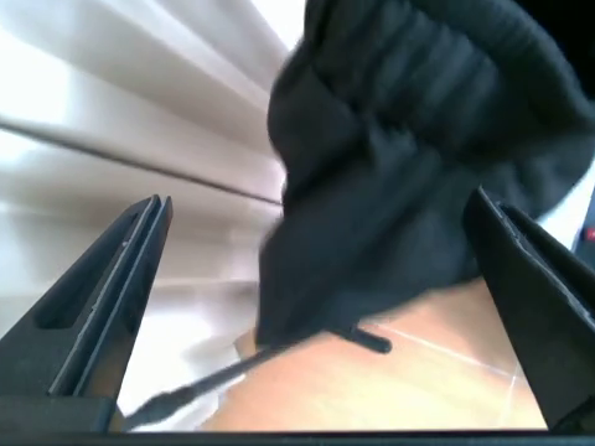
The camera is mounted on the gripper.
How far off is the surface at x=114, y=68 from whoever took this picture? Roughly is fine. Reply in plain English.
0.70 meters, roughly.
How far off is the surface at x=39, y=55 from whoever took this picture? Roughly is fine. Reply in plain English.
0.59 meters, roughly.
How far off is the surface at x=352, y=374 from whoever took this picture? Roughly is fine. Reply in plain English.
1.26 meters, roughly.
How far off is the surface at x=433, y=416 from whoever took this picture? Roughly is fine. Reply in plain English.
1.13 meters, roughly.
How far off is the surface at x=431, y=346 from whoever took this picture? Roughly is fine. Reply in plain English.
1.16 meters, roughly.
